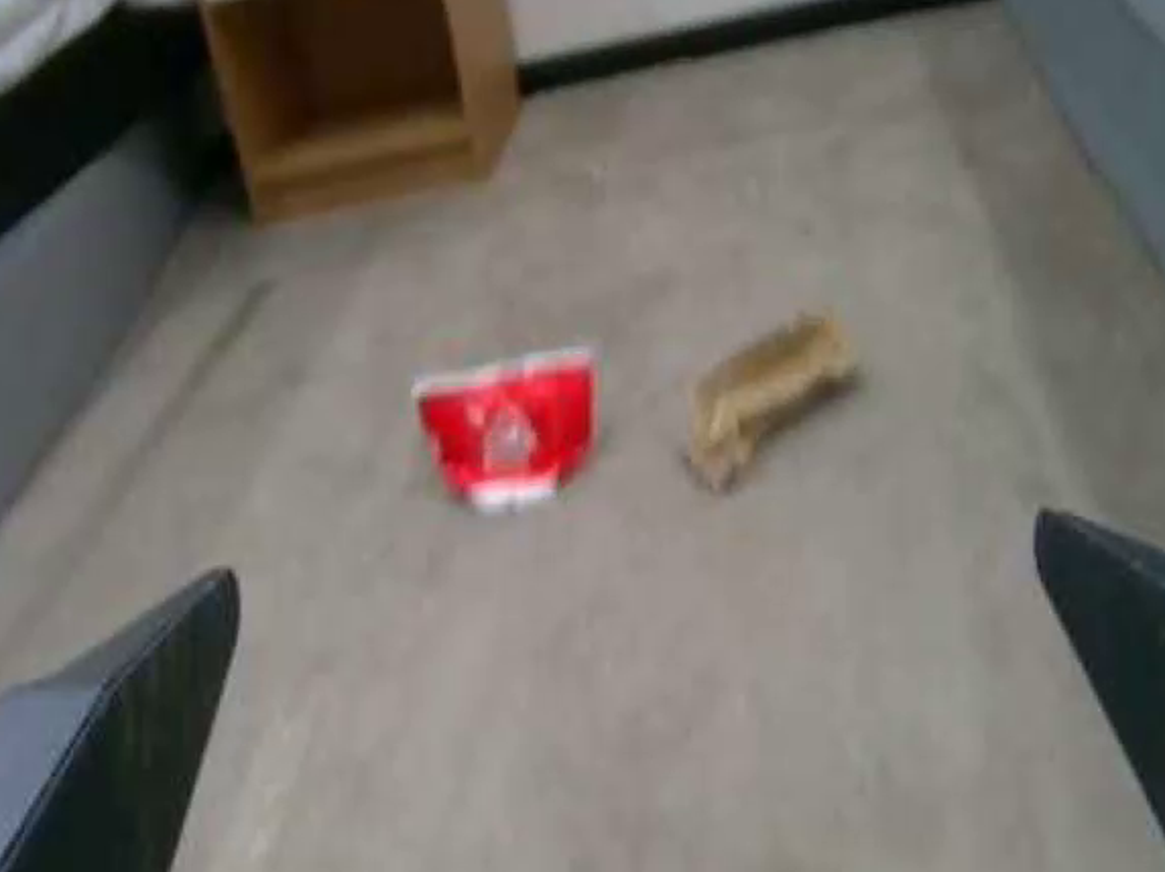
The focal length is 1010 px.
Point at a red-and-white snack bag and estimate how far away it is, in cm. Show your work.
Pixel: (511, 423)
Edge pixels: (437, 449), (592, 417)
Size in pixels = √((592 - 437)² + (449 - 417)²) = 158 px
True size ≈ 14.4 cm
Depth = focal length · true size / size in pixels = 1010 · 14.4 / 158 = 92.1 cm
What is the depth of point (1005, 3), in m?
1.540
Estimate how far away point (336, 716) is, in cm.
77.2
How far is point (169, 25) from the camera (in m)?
1.631
